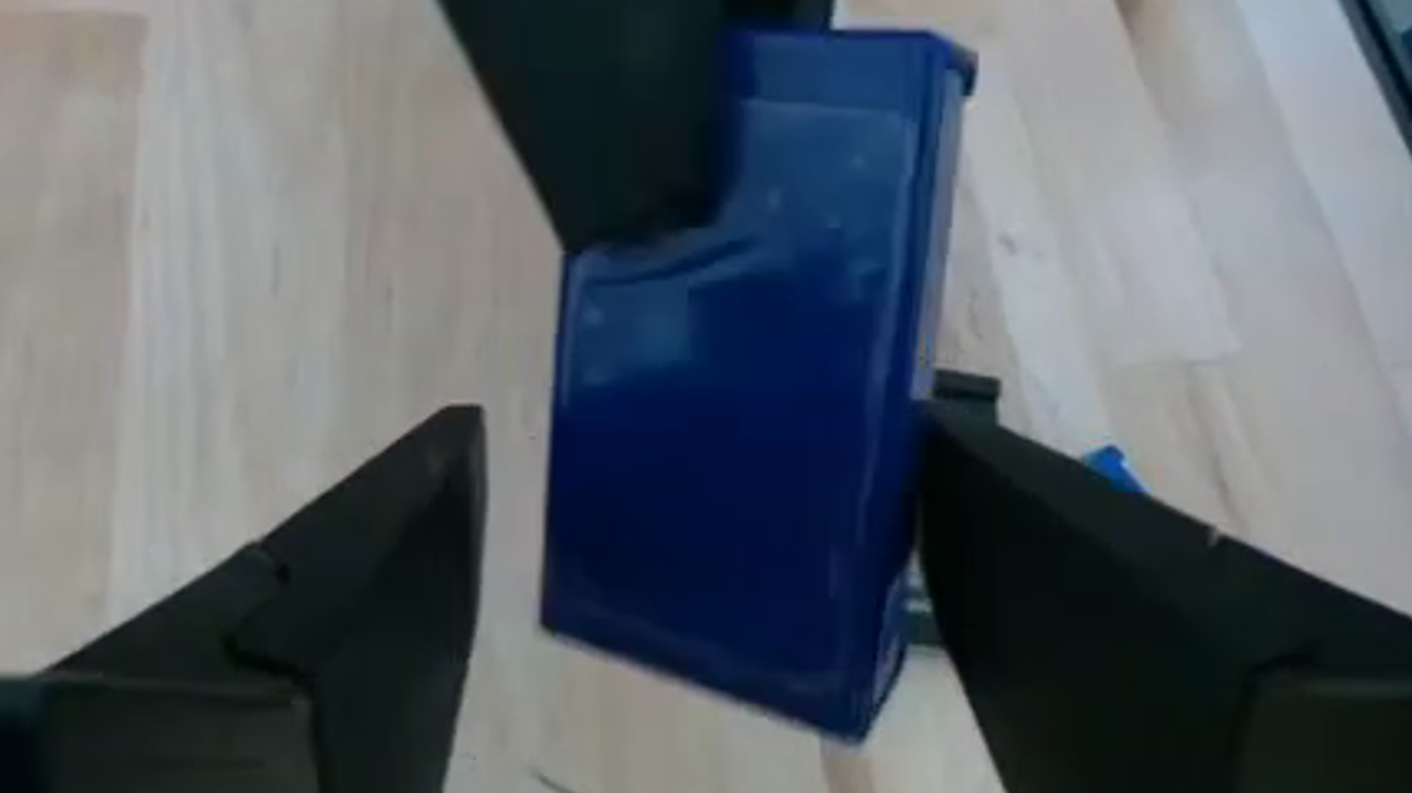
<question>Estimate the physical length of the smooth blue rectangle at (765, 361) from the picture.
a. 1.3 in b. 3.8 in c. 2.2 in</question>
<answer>c</answer>
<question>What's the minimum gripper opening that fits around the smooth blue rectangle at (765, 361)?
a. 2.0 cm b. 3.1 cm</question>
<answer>b</answer>
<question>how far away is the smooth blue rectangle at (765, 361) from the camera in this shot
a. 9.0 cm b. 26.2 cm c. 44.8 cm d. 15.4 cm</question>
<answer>a</answer>
